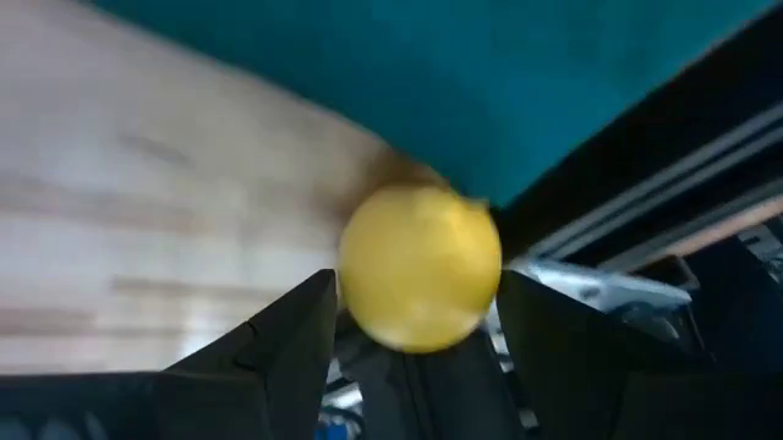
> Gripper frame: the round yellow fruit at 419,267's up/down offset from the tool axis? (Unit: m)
up by 0.013 meters
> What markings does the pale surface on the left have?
It has blurry, light brown streaks like wood grain.
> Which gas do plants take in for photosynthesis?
Carbon dioxide
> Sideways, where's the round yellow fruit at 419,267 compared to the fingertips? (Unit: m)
left by 0.004 meters
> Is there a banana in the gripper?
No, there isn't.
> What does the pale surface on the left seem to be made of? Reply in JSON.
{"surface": "wood"}
